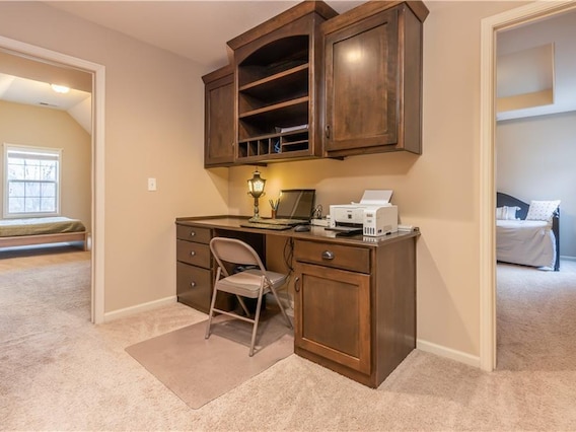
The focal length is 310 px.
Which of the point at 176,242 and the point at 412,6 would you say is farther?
the point at 176,242

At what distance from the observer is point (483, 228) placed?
70.5 inches

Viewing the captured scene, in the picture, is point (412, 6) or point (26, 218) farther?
point (26, 218)

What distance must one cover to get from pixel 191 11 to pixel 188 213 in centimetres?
177

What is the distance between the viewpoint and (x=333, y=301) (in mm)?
1791

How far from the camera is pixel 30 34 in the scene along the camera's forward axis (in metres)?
2.21

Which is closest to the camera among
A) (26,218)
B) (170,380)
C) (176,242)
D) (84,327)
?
(170,380)

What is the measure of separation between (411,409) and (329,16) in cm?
246

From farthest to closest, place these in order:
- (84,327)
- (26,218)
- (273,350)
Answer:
(26,218)
(84,327)
(273,350)

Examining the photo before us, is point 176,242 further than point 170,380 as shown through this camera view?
Yes

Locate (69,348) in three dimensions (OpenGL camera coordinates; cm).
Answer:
(-149, -90, -216)

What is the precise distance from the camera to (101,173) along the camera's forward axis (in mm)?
2576

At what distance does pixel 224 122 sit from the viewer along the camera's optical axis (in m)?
3.07

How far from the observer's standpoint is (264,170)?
122 inches

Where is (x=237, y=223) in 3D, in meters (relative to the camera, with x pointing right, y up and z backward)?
(-0.45, -0.07, -2.82)

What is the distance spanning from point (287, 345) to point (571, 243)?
224 inches

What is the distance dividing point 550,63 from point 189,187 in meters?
4.17

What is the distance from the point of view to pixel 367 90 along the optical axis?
1911mm

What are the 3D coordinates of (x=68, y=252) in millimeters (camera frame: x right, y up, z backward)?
(-4095, -672, -5924)

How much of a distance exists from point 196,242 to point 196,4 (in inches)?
73.9

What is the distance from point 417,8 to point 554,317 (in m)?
2.72

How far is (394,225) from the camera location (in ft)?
6.45

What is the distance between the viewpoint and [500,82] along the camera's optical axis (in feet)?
13.5
